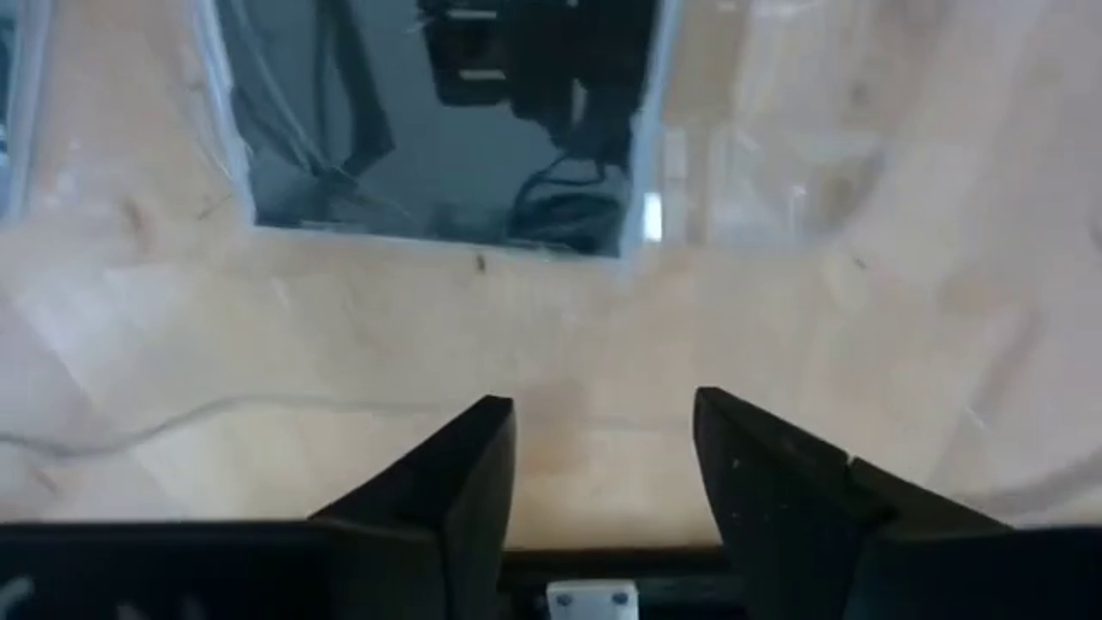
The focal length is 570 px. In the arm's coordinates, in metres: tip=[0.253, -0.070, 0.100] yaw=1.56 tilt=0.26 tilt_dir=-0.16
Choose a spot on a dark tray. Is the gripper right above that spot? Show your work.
Dark tray: at (450, 121)
Where the gripper would land: (598, 188)
Gap right in the image ~ -0.048 m
Gap up in the image ~ 0.023 m
Image right, in the arm's axes = (cos(yaw), sin(yaw)) = (cos(1.56), sin(1.56)) = (0.011, 1.000)
Image up, in the arm's axes = (-sin(yaw), cos(yaw)) = (-1.000, 0.011)
Move = gap right * image right + gap up * image up = -0.048 * (0.011, 1.000) + 0.023 * (-1.000, 0.011) = (-0.024, -0.048) m
Target = tip + move = (0.253, -0.070) + (-0.024, -0.048) = (0.229, -0.118) m
Length of the move = sqrt((-0.024)**2 + (-0.048)**2) = 0.054 m
Lined up (within 0.02 m)? 0.054 >= 0.02, so no
